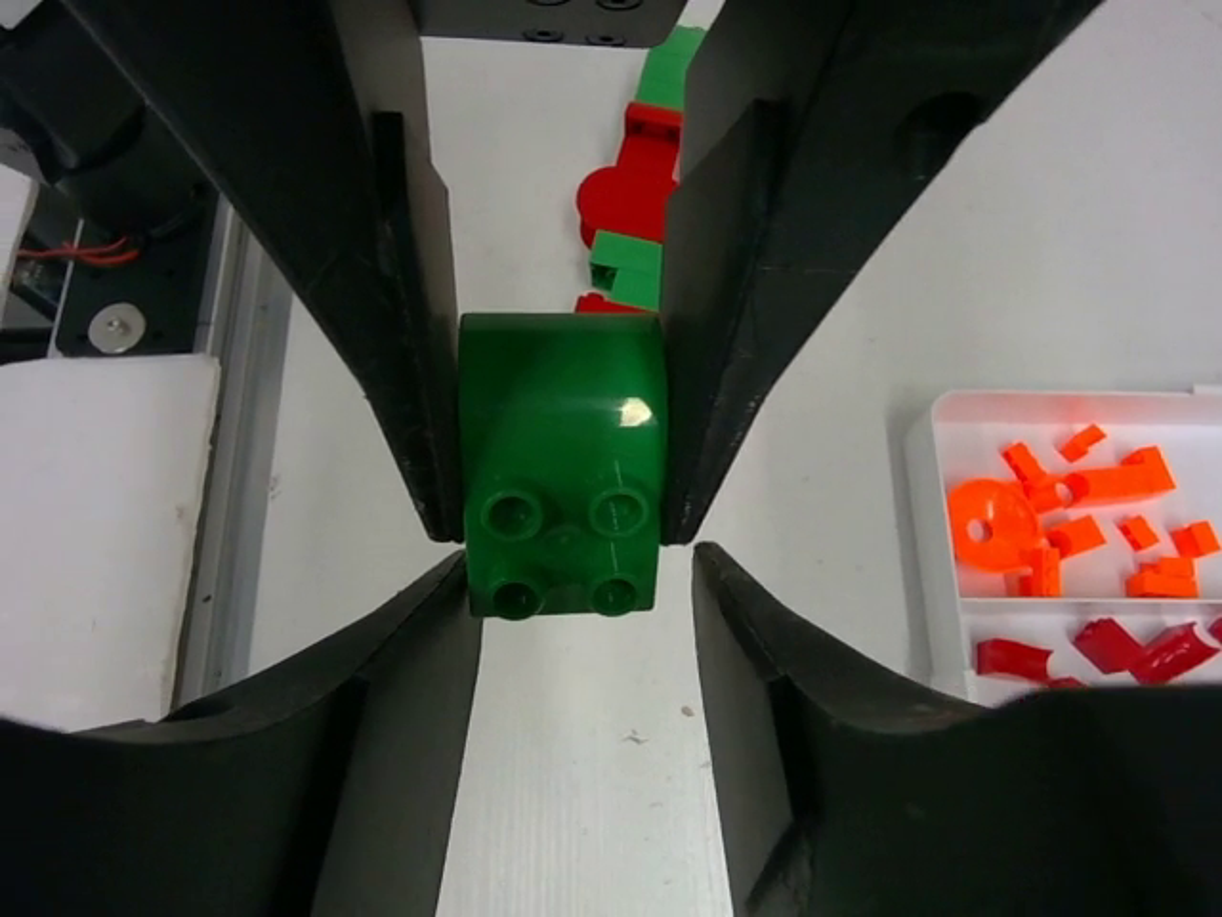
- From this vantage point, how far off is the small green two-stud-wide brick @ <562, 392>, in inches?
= 4.6
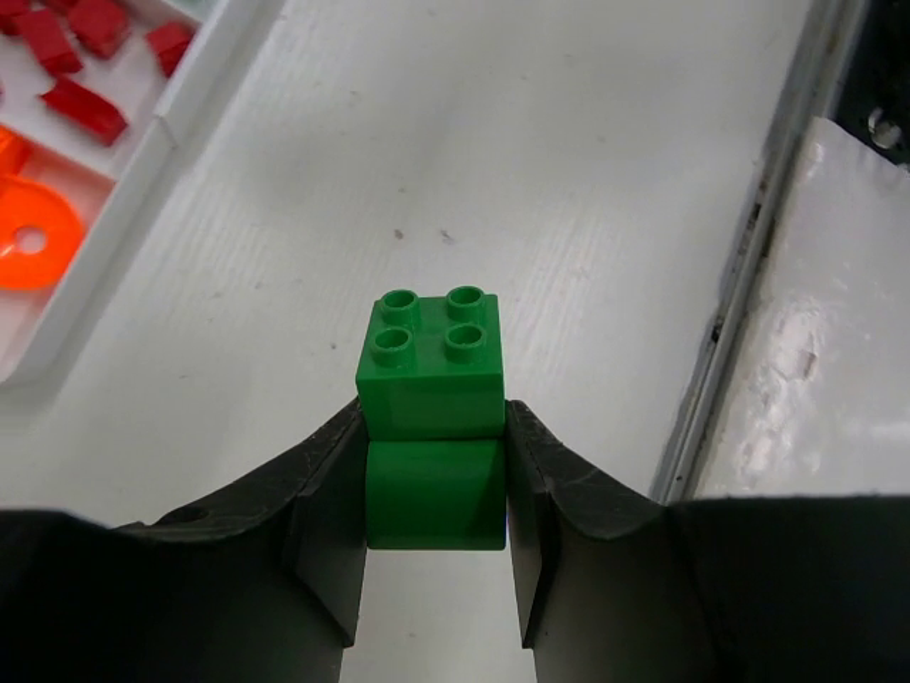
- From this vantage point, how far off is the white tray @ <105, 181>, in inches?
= 9.6
